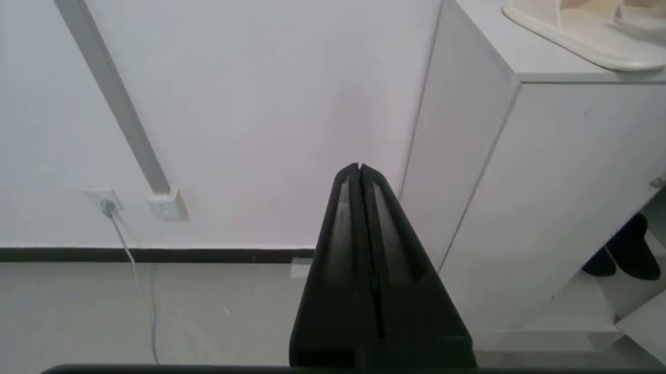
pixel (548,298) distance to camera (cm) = 75.6
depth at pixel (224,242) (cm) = 109.1
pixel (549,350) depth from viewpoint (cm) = 100.5
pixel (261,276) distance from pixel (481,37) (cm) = 94.8
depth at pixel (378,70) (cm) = 68.4
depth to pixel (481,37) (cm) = 44.3
